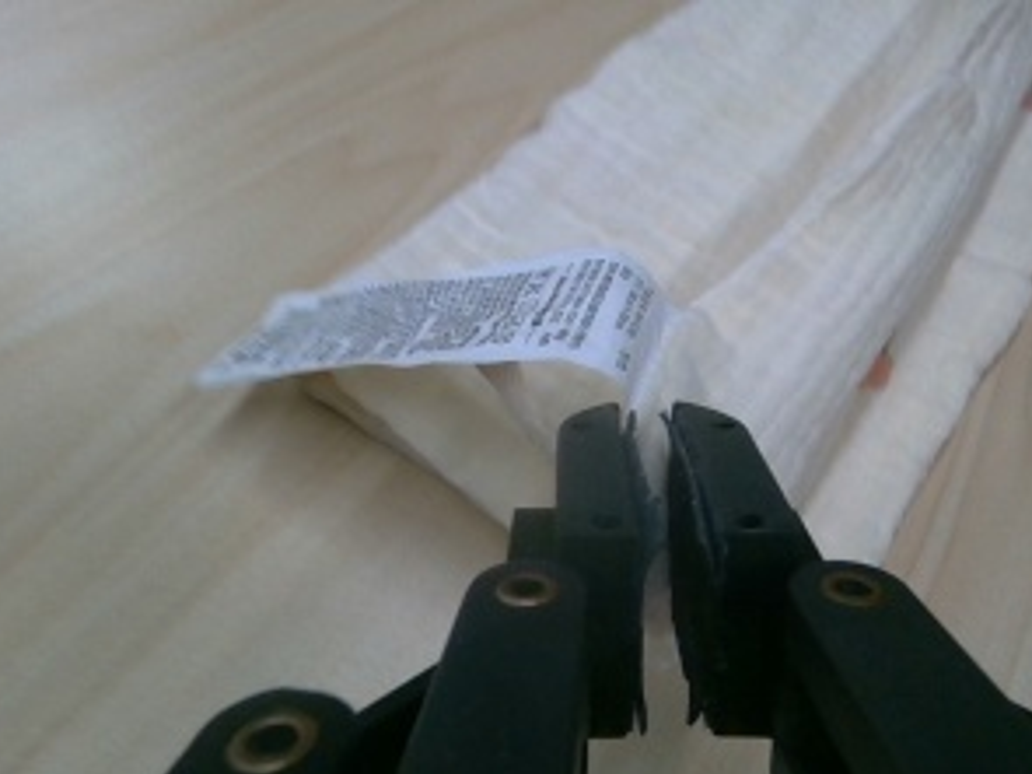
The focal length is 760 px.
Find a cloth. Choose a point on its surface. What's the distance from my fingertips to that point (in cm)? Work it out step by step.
Where the fingertips would meet: pixel (642, 464), depth: about 11.2 cm
Cloth: pixel (771, 152), depth: about 21.6 cm
Forward = object depth - fingertip depth = 21.6 - 11.2 = 10.4 cm
Right of the fingertips: about 4.7 cm
Down from the fingertips: about -8.3 cm
Total distance = sqrt(forward^2 + right^2 + down^2) = sqrt(10.4^2 + 4.7^2 + (-8.3)^2) = 14.1 cm
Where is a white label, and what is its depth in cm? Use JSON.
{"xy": [571, 306], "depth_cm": 11.3}
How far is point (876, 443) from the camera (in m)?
0.17
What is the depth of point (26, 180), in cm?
18.1
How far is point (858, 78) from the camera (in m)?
0.24
